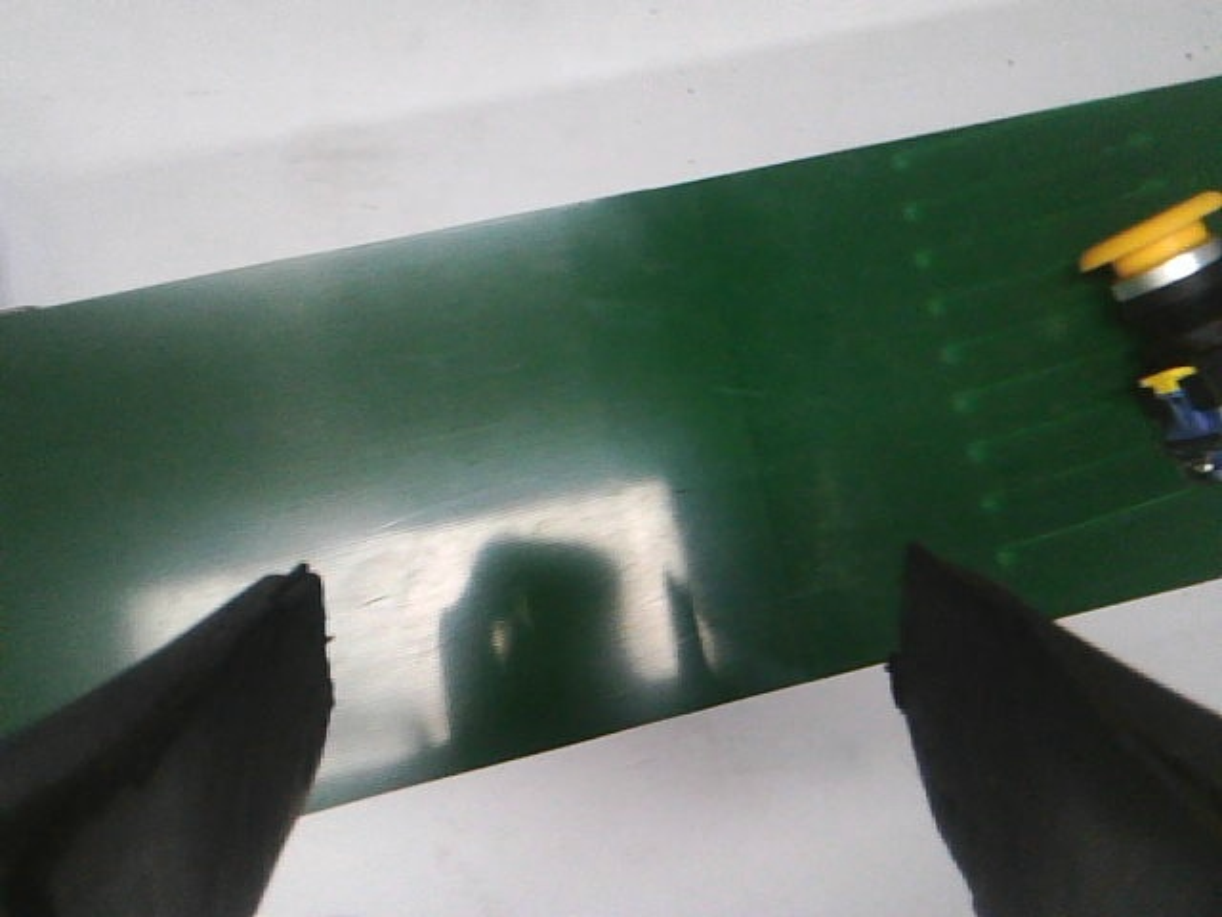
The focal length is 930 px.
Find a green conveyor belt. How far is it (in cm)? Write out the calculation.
Position in the image: (604, 459)
Opposite edges: (573, 208), (671, 714)
Apparent span = √((671 − 573)² + (714 − 208)²) = 515 px
Physical span ≈ 14.7 cm
Depth = focal length × physical span / apparent span = 930 × 14.7 / 515 = 26.5 cm
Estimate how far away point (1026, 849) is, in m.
0.086
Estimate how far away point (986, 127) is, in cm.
27.8
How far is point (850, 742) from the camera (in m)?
0.291
